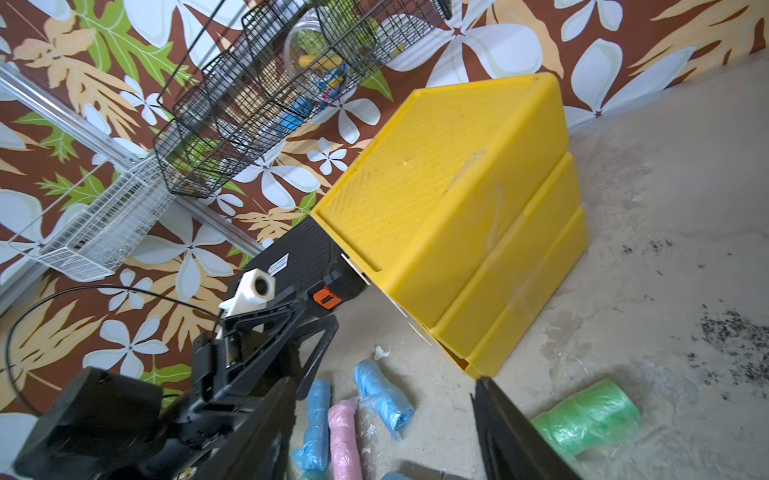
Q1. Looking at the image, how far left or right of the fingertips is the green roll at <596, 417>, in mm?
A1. Right by 181 mm

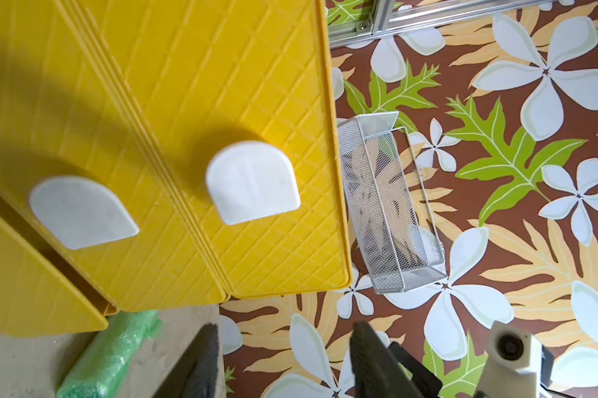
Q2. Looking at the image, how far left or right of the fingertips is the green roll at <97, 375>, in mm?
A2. Left by 144 mm

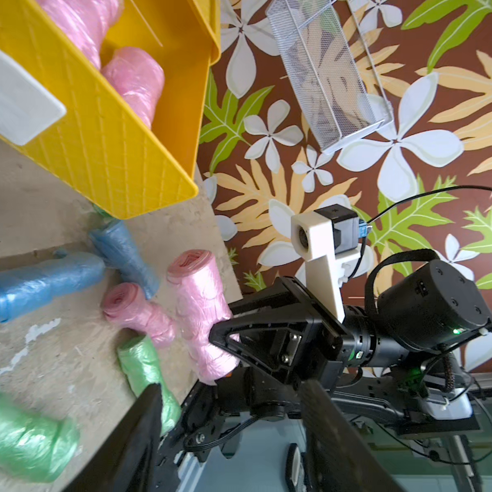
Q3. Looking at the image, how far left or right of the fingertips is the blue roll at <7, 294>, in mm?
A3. Left by 176 mm

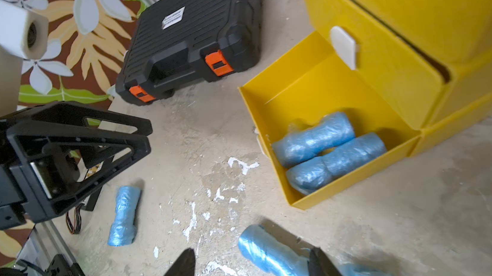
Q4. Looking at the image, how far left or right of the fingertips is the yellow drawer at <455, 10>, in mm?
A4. Right by 93 mm

